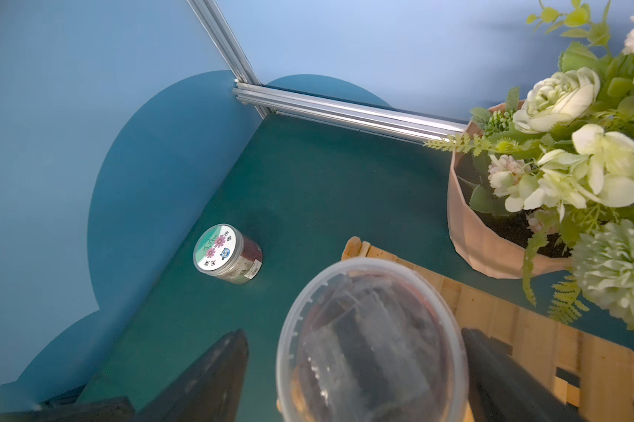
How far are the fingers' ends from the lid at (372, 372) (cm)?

1.3 cm

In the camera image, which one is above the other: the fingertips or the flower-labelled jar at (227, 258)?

The flower-labelled jar at (227, 258)

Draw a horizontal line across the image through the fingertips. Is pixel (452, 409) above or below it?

Below

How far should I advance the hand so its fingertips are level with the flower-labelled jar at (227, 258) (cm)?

26.8 cm

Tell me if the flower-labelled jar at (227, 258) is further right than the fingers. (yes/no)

No

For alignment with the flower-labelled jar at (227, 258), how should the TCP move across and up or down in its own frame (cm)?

20.5 cm left and 16.6 cm down

